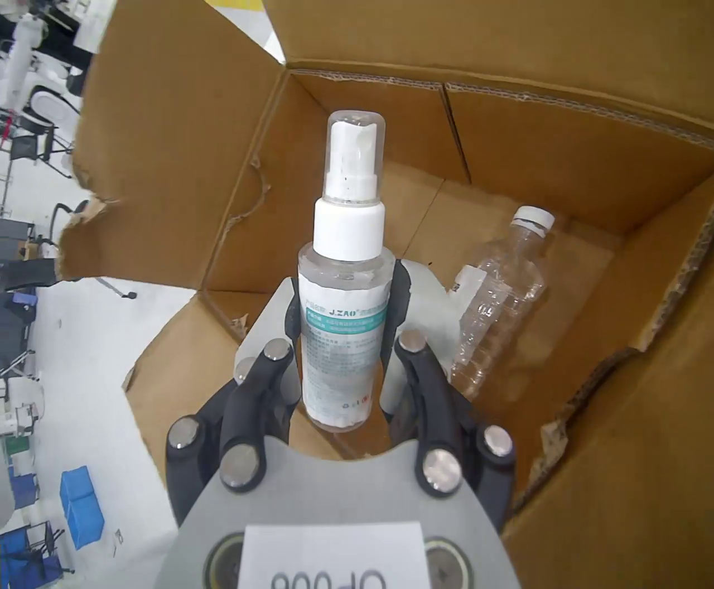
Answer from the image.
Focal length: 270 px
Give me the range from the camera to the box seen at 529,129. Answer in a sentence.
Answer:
The camera is separated from the box seen at 529,129 by 5.9 in.
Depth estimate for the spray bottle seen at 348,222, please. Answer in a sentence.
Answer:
From where the picture was taken, the spray bottle seen at 348,222 is about 3.5 in away.
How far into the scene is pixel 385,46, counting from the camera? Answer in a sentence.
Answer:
Pixel 385,46 has a depth from the camera of 6.2 in.
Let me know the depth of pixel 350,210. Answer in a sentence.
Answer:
Looking through the camera, pixel 350,210 is about 3.5 in away.
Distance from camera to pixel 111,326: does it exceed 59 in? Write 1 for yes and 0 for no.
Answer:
1
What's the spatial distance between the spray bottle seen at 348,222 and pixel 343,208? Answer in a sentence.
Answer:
Going straight from the spray bottle seen at 348,222 to pixel 343,208 covers 0.2 in.
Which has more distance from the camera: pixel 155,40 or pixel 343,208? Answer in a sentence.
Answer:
As for pixel 343,208 and pixel 155,40, the farther away is pixel 155,40.
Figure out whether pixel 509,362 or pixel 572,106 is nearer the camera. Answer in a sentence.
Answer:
Looking at pixel 572,106 and pixel 509,362, the camera sits closer to pixel 572,106.
